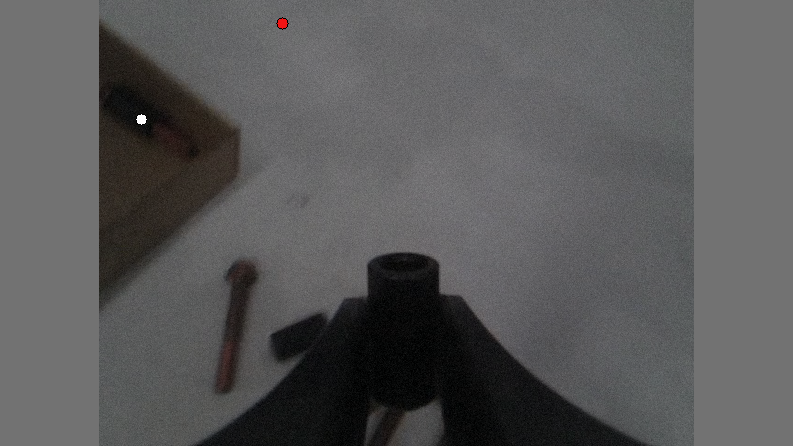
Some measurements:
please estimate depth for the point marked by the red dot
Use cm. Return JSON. {"value_cm": 52.2}
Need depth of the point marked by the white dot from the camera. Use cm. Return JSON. {"value_cm": 33.9}
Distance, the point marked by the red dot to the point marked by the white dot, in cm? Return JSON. {"value_cm": 23.8}
